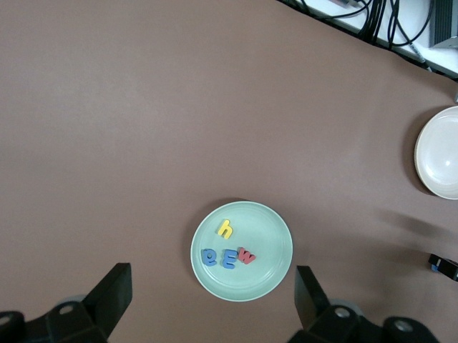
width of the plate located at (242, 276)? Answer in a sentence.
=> For the plate located at (242, 276), the width is 19.9 cm.
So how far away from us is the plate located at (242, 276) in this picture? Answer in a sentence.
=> The distance from the camera to the plate located at (242, 276) is 55.7 cm.
